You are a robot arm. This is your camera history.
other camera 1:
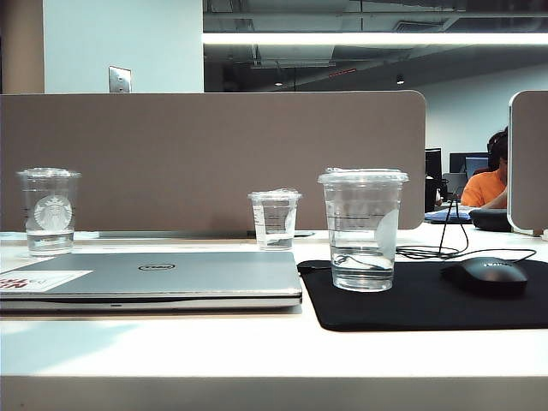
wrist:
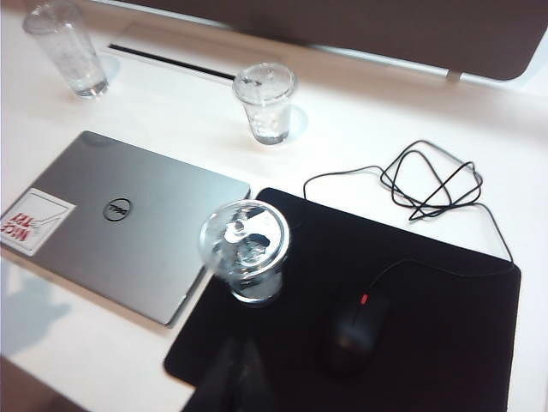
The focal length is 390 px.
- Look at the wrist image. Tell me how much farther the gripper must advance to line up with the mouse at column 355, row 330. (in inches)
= 9.3
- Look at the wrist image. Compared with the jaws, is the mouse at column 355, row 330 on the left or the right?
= right
